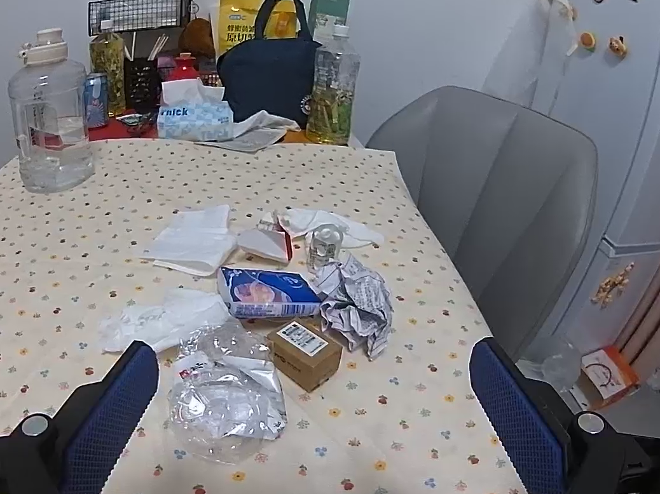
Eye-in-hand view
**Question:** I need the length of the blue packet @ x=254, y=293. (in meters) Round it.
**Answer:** 0.08

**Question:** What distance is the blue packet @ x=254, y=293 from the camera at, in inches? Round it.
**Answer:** 12

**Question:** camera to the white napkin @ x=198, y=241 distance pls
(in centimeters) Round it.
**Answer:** 38

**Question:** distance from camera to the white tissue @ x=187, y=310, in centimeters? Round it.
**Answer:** 27

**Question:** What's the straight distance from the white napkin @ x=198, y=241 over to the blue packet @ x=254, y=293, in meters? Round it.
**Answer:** 0.12

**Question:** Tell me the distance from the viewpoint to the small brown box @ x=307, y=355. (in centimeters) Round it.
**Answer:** 26

